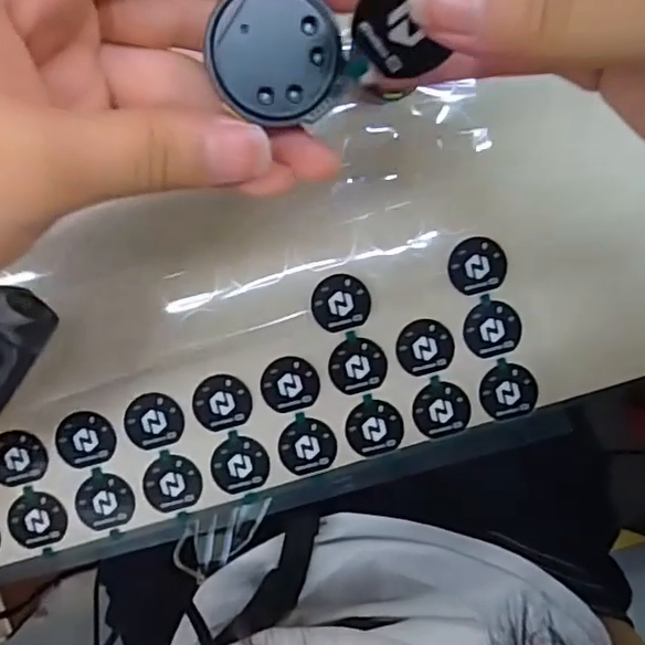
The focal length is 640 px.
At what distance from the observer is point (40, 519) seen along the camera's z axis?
0.272 meters

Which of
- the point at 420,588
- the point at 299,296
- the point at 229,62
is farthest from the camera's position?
the point at 420,588

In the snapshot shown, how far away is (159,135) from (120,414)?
165mm

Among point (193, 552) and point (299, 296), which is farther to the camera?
point (193, 552)

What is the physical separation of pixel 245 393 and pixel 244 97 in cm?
15.3

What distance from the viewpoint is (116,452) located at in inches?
10.62

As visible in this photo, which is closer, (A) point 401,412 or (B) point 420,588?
(A) point 401,412

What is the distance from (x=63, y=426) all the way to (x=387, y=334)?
138 millimetres

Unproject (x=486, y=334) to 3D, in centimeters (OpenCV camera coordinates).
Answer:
(6.8, 0.5, 26.4)

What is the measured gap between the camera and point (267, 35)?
0.135 metres

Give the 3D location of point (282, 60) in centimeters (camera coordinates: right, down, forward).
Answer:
(-0.9, -5.7, 13.7)

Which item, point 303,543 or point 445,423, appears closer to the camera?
point 445,423

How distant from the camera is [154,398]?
267 millimetres

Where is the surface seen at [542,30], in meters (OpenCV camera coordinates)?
(0.039, -0.052, 0.111)

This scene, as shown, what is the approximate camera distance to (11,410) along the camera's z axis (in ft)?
0.874

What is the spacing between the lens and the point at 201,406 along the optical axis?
267 millimetres

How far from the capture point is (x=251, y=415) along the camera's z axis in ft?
0.881

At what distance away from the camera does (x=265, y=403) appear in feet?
0.878

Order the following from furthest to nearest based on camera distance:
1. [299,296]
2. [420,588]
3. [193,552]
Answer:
1. [193,552]
2. [420,588]
3. [299,296]

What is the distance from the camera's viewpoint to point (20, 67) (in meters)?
0.118

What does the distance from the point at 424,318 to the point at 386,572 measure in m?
0.148

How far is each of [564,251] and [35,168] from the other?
213 millimetres

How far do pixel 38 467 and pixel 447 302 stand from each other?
0.601 feet
